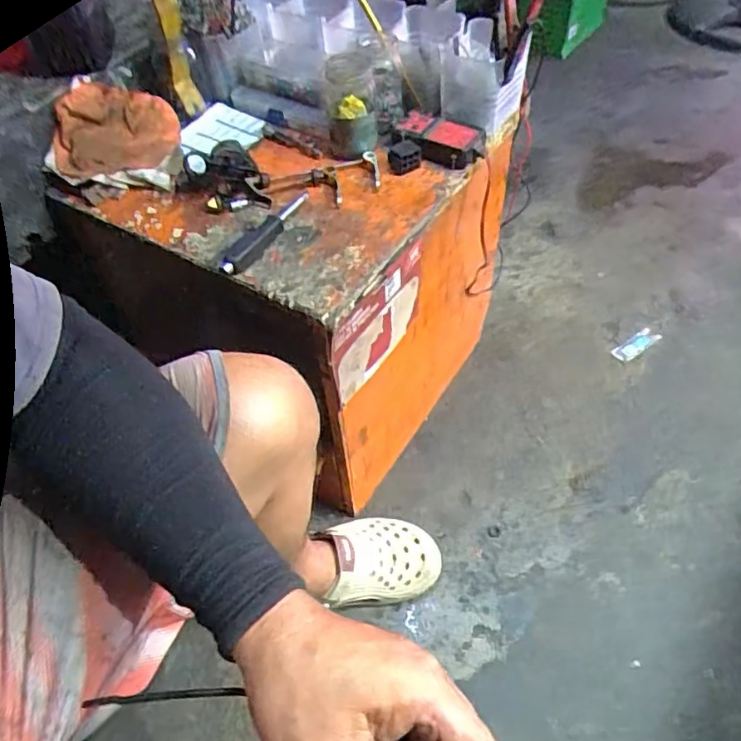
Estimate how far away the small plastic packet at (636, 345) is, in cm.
115.2
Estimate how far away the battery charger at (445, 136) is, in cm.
74.4
